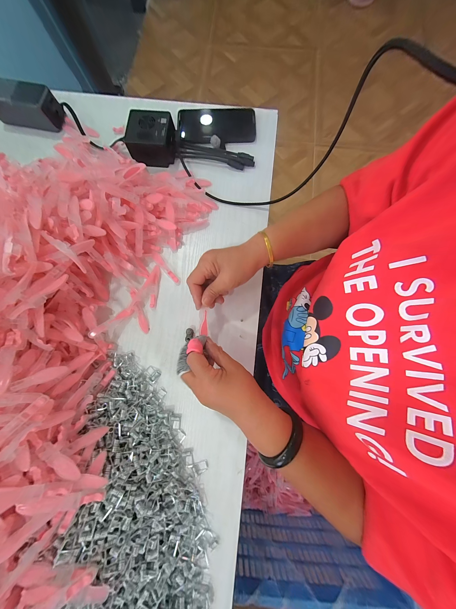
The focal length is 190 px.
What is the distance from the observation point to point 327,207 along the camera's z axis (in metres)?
0.29

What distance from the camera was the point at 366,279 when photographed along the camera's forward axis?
21.3 centimetres

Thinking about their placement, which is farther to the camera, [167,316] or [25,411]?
[167,316]

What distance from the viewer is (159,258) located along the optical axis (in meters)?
0.35

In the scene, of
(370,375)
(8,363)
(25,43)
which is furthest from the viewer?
(25,43)

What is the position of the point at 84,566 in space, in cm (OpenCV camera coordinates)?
(-16.1, 29.4, 21.8)

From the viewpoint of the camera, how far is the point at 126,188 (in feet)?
1.06

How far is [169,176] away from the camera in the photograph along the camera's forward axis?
0.36 metres

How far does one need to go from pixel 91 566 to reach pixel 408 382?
39.2 cm

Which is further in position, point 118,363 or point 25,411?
point 118,363

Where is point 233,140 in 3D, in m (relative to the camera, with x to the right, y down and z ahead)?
(0.011, -0.335, 0.396)

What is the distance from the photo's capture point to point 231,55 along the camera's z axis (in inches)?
62.64

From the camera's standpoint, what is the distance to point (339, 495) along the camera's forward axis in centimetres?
21.8

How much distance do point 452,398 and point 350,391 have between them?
0.08 meters

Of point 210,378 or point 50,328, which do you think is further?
point 50,328

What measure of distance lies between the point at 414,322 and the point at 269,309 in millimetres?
336

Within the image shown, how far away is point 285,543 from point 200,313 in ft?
3.12

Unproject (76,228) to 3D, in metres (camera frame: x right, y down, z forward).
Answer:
(-0.212, -0.106, 0.271)

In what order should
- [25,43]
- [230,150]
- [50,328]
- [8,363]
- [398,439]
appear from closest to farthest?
[398,439], [8,363], [50,328], [230,150], [25,43]

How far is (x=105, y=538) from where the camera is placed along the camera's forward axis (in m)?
0.23

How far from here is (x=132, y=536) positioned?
0.796 ft

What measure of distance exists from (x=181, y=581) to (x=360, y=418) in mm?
330

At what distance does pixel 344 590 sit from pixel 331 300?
35.37 inches
